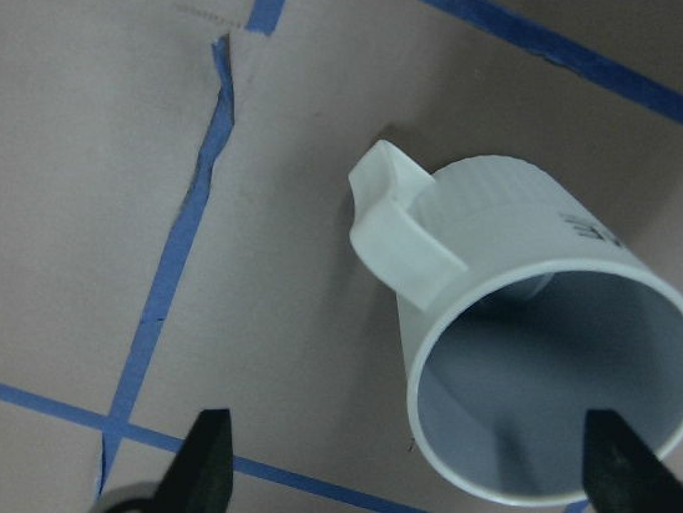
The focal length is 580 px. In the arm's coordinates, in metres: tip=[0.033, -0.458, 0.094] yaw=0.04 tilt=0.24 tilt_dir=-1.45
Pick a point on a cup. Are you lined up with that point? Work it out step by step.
Cup: pixel (536, 322)
Spot straight below the gripper: (403, 423)
Gap right in the picture ≈ 0.063 m
Gap up in the picture ≈ -0.019 m, ignoring height (the point only appears above the landing spot because of the viewpoint)
Picture right, in the arm's axes = (cos(yaw), sin(yaw)) = (cos(0.04), sin(0.04)) = (0.999, 0.040)
Picture up, in the arm's axes = (-sin(yaw), cos(yaw)) = (-0.040, 0.999)
Move = gap right × picture right + gap up × picture up = 0.063 × (0.999, 0.040) + (-0.019) × (-0.040, 0.999) = (0.064, -0.016) m
New position = tip + move = (0.033, -0.458) + (0.064, -0.016) = (0.097, -0.474) m
Distance to move = √(0.064² + (-0.016)²) = 0.066 m
Lined up (within 0.02 m)? 0.066 ≥ 0.02, so no
